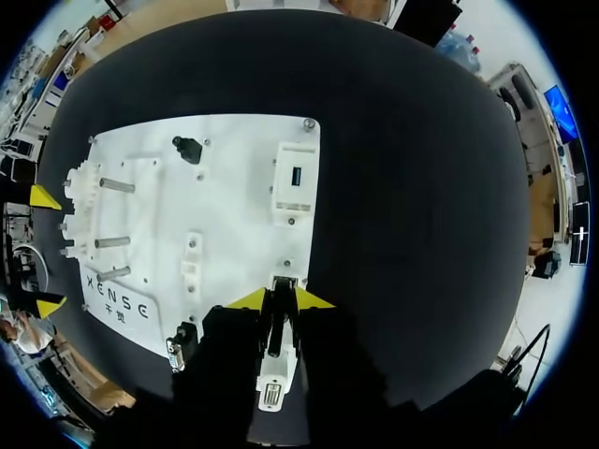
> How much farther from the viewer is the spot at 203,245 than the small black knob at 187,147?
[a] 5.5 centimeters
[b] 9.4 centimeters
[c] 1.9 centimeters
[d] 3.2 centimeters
[d]
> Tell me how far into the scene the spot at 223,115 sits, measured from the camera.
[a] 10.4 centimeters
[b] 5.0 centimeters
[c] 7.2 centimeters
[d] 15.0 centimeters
[d]
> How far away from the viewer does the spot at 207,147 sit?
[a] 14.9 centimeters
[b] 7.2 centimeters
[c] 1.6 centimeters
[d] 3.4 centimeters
[a]
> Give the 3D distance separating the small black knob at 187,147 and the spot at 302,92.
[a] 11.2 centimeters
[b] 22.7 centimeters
[a]
